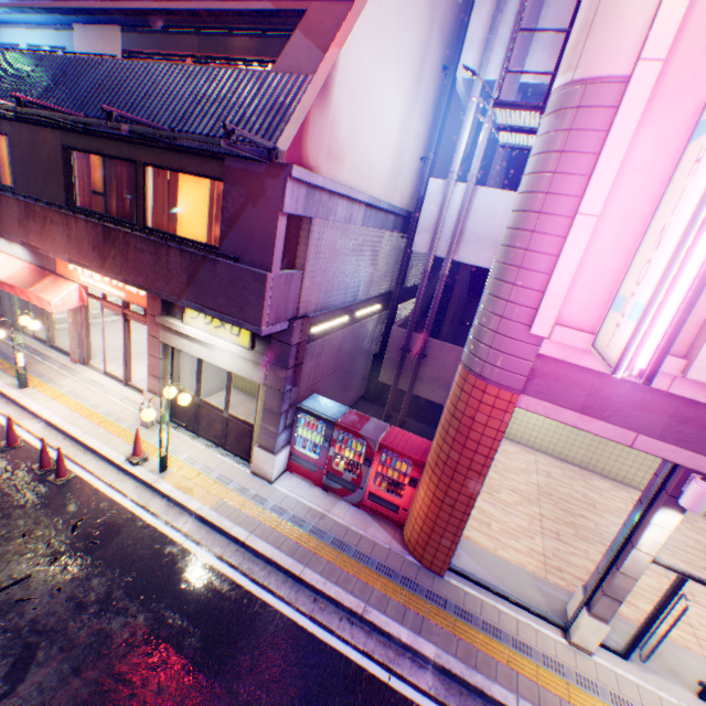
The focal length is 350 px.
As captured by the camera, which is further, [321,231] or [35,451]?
[35,451]

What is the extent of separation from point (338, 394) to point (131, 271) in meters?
6.86

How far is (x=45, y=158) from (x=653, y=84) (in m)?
14.2

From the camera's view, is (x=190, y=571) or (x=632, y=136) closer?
(x=632, y=136)

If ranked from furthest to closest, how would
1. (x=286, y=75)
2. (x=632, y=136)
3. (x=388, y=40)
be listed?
1. (x=388, y=40)
2. (x=286, y=75)
3. (x=632, y=136)

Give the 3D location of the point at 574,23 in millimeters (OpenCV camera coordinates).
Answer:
(3248, -4835, 5184)

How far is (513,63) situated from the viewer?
6699mm

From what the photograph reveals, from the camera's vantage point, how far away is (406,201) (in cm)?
1193

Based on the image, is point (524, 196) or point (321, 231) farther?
point (321, 231)

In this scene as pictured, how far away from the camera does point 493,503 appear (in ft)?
33.3

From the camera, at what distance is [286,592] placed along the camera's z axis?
6.80m

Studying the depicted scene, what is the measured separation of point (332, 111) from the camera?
6.57 metres

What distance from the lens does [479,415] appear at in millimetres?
6422

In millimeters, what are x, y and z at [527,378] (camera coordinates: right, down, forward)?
(2953, 438, 5961)

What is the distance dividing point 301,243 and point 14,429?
27.8 ft

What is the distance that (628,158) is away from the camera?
474 centimetres

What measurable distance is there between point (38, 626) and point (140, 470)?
3368mm

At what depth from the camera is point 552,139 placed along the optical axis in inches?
205

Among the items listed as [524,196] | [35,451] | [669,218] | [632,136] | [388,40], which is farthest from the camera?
[35,451]

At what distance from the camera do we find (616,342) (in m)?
4.18

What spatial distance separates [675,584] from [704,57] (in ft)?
25.8

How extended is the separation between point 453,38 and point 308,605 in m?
15.7

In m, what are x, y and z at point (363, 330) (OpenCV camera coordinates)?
(0.36, -0.78, 12.25)
